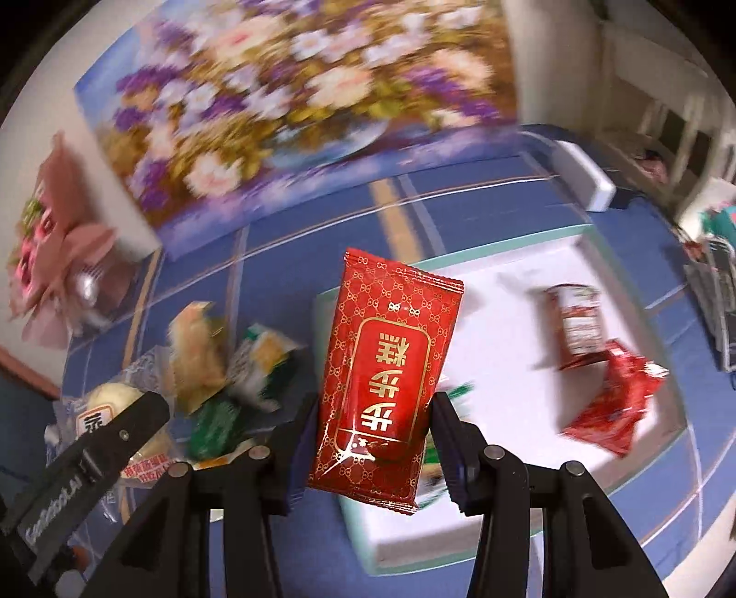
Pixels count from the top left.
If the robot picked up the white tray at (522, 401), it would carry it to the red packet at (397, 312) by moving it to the left in the frame.
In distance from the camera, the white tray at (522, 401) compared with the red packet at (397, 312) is farther.
